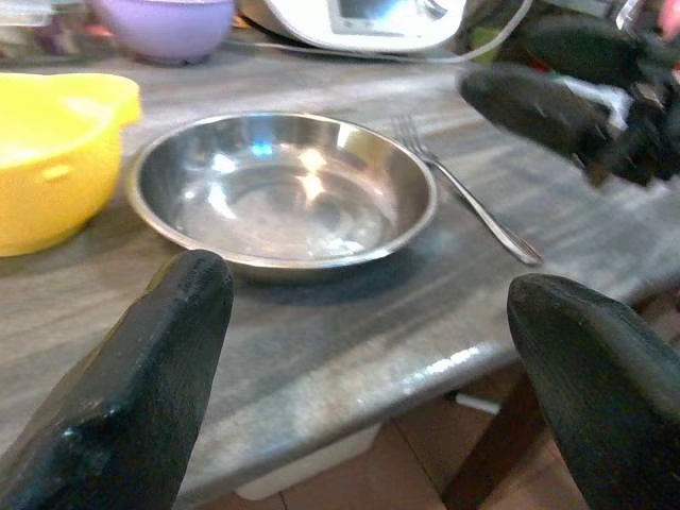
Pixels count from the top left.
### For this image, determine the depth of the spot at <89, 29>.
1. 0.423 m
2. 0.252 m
1. 0.423 m

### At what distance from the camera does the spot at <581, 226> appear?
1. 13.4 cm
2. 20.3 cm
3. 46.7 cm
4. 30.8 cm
4. 30.8 cm

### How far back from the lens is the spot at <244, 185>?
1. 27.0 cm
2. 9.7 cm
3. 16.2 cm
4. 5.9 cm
1. 27.0 cm

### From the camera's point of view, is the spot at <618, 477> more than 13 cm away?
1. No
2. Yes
1. No

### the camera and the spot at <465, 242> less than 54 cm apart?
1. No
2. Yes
2. Yes

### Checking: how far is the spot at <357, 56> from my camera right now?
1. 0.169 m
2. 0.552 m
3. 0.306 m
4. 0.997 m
2. 0.552 m

